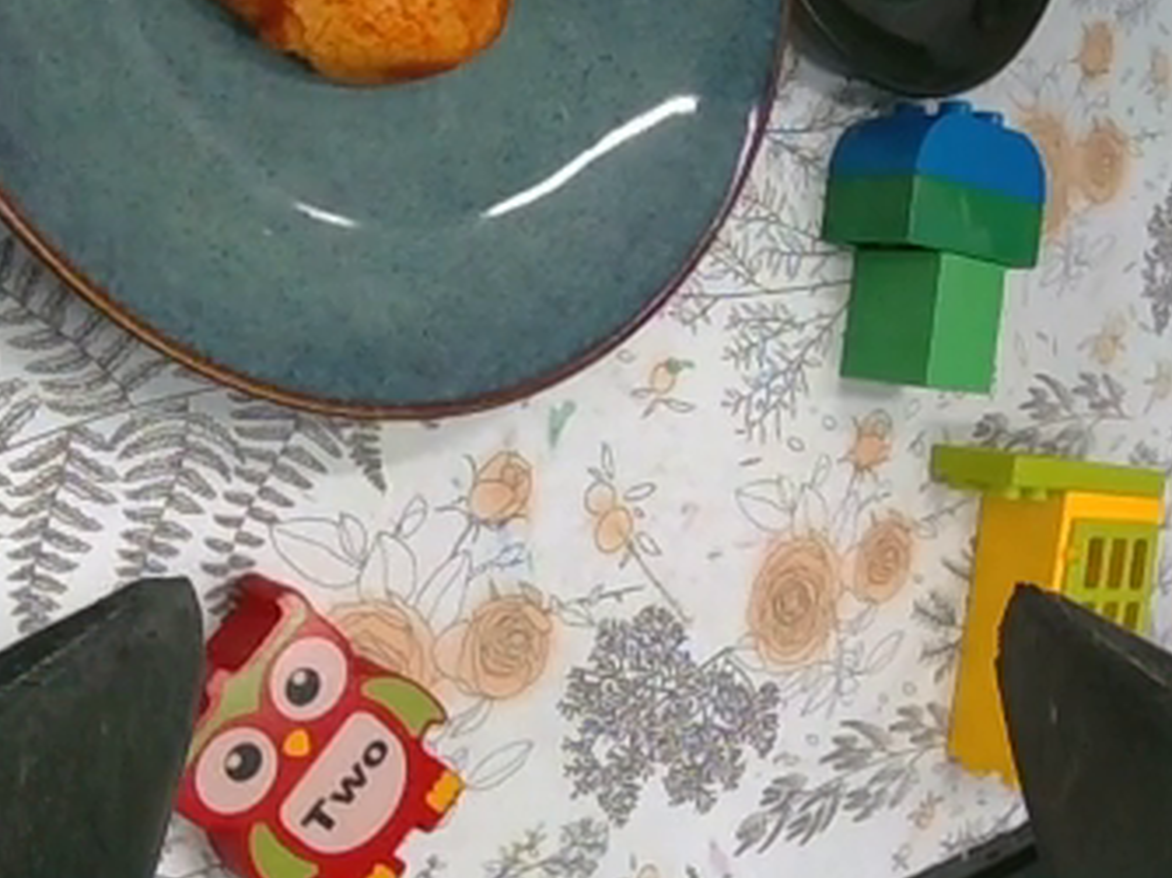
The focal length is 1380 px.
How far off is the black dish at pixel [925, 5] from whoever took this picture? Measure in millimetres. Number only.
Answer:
396
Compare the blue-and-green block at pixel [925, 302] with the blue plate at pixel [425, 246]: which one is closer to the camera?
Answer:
blue plate
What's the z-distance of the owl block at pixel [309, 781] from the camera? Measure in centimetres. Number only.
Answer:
29
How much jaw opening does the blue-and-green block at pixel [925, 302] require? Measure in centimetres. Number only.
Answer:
4
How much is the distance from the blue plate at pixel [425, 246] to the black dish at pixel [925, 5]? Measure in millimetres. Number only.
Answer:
187
